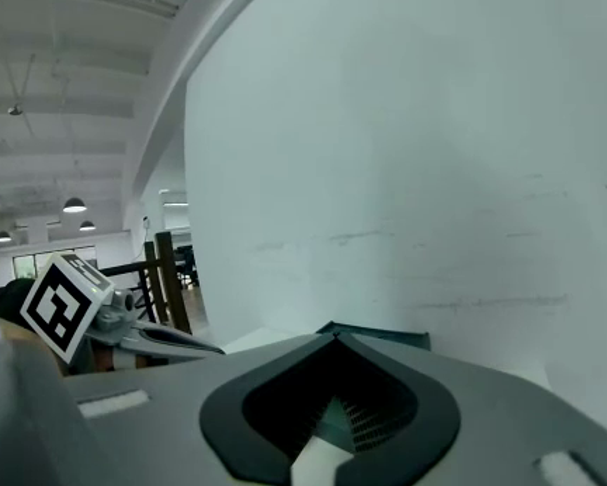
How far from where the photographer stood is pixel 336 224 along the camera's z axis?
0.46 meters

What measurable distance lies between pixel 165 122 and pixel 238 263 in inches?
62.76

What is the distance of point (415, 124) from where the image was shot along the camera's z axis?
1.018ft

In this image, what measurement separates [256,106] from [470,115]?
1.950ft

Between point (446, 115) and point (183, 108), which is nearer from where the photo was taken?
point (446, 115)

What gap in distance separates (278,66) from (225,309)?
94.5cm

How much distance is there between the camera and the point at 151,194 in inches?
161.77

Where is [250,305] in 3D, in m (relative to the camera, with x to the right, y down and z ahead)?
(-0.195, 0.227, 0.766)

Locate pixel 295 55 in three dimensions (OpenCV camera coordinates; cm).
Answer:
(-4.0, -51.2, 46.8)

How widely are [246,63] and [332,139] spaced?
529 mm

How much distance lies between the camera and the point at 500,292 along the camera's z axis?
0.25 meters

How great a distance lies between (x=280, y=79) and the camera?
517mm

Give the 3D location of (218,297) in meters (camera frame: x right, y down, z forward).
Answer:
(-0.394, 0.248, 0.957)

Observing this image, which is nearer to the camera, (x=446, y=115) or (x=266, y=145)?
(x=446, y=115)

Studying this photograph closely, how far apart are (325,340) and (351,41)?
0.57 metres

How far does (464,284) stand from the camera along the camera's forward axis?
295 millimetres

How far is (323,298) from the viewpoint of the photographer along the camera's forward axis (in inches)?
20.43

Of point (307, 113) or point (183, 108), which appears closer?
point (307, 113)

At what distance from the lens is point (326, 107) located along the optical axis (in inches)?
16.91

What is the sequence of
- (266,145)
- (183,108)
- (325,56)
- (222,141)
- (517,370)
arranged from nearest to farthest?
(517,370)
(325,56)
(266,145)
(222,141)
(183,108)

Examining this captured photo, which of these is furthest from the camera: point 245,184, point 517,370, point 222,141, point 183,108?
point 183,108

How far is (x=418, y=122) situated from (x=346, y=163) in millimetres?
165

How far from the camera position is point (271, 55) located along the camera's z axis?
0.53 m
